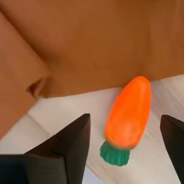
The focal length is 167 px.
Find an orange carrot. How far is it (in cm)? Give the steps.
Position in the image: (127, 118)
Endpoints: (109, 164), (145, 77)
Size in pixels = sqrt((145 - 109)**2 + (164 - 77)**2) = 94 px
Physical size ~ 9.1 cm
Depth = focal length * physical size / size in pixels = 167 * 9.1 / 94 = 16.2 cm
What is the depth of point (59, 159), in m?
0.06
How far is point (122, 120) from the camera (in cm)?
15.1
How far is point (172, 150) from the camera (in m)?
0.09
